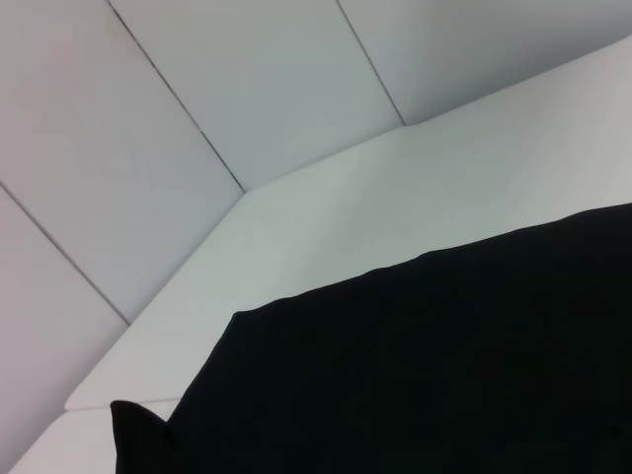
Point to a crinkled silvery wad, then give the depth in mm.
Not in frame.

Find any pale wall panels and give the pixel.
column 198, row 99

